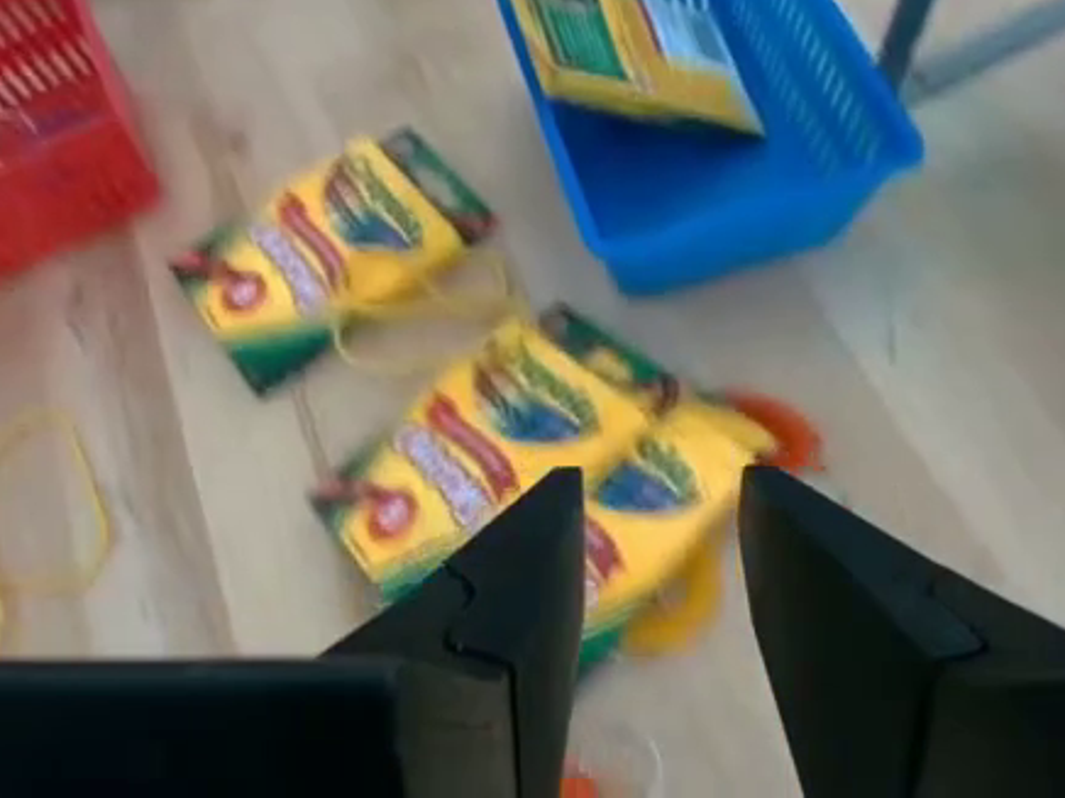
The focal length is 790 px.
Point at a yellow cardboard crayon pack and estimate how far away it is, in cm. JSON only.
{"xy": [374, 220], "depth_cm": 31.4}
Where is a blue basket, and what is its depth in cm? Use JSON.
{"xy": [636, 174], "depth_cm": 32.5}
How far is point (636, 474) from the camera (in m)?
0.247
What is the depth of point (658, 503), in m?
0.243
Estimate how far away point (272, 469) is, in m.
0.284
